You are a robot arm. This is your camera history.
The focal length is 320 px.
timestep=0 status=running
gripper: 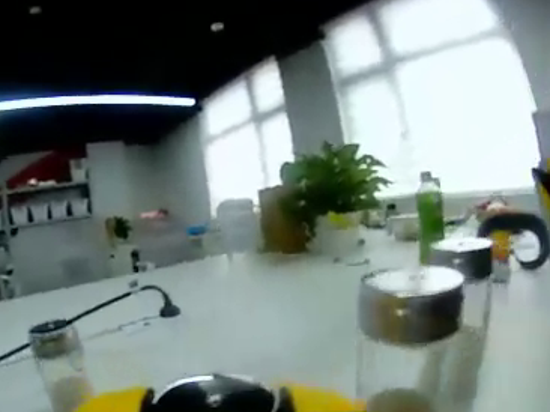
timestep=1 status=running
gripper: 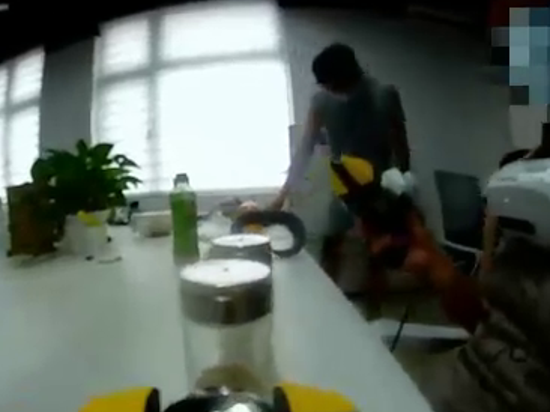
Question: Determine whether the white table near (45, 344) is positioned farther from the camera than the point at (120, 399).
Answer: yes

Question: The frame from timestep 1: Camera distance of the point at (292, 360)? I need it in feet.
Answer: 0.9 feet

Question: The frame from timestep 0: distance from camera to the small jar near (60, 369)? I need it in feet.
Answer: 0.6 feet

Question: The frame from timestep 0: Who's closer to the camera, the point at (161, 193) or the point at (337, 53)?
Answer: the point at (337, 53)

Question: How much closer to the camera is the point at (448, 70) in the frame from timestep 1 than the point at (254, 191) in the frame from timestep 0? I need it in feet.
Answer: 4.5 feet

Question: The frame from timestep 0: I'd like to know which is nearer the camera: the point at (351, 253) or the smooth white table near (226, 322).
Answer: the smooth white table near (226, 322)

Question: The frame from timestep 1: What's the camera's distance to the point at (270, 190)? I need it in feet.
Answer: 8.4 feet

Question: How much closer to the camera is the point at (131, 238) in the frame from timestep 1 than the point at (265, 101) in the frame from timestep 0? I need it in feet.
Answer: 8.2 feet

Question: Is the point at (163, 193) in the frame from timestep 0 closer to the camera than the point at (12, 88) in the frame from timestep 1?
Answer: no

